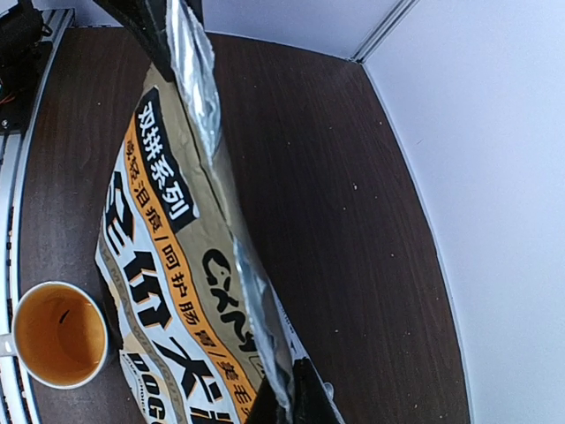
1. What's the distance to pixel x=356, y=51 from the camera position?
729 millimeters.
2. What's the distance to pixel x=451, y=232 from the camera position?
564 millimeters.
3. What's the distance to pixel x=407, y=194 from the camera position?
590 millimeters.
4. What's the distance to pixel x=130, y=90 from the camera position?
408 millimeters.
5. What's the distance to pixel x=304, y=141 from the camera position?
516 millimeters.
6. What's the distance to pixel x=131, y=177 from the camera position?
124 millimeters.
